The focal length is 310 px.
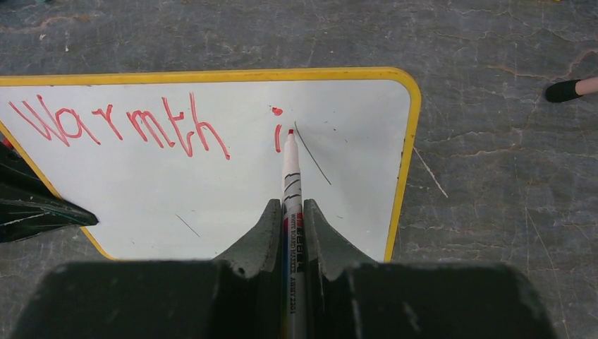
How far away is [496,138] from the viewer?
0.315 m

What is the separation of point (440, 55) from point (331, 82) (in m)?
0.233

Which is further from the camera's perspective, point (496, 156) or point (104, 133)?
point (496, 156)

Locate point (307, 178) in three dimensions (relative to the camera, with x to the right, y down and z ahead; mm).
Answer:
(7, 5, 217)

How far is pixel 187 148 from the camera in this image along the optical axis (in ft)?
0.707

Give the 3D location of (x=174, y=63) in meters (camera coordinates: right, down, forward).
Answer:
(-0.157, -0.137, 0.386)

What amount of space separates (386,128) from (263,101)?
75mm

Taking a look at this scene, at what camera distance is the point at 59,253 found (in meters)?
0.369

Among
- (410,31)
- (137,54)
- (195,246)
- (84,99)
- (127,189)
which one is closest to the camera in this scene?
(84,99)

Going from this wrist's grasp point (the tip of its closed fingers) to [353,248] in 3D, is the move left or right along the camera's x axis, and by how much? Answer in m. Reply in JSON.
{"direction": "right", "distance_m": 0.017}

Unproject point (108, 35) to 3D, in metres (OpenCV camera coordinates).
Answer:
(-0.256, -0.183, 0.408)

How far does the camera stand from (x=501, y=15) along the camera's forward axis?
334 millimetres

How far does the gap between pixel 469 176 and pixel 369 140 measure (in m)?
0.182

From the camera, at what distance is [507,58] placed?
1.070 feet

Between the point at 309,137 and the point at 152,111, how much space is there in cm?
10.4

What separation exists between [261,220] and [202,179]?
0.449ft

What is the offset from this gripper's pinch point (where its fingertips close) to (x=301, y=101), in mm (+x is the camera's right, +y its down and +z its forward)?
(3, -58, 30)

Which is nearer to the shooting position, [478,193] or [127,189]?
[127,189]

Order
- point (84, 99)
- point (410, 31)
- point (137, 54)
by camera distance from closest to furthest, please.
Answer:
1. point (84, 99)
2. point (410, 31)
3. point (137, 54)

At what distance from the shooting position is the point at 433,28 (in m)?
0.343

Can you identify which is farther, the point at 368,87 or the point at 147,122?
the point at 147,122

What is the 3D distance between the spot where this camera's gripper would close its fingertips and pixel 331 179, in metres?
0.071

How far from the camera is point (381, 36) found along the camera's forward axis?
351mm

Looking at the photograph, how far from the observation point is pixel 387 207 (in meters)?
0.225

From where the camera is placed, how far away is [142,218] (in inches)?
10.87

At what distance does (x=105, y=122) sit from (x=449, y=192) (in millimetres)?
314

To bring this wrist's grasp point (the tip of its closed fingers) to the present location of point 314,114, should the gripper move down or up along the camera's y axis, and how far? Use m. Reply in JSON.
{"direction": "up", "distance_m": 0.051}
